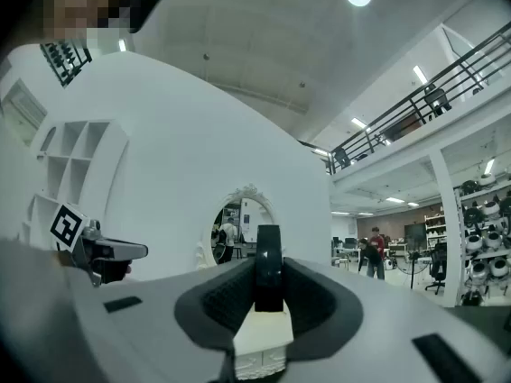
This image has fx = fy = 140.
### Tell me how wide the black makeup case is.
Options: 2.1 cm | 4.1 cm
2.1 cm

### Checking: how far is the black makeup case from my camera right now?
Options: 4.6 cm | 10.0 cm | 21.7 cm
10.0 cm

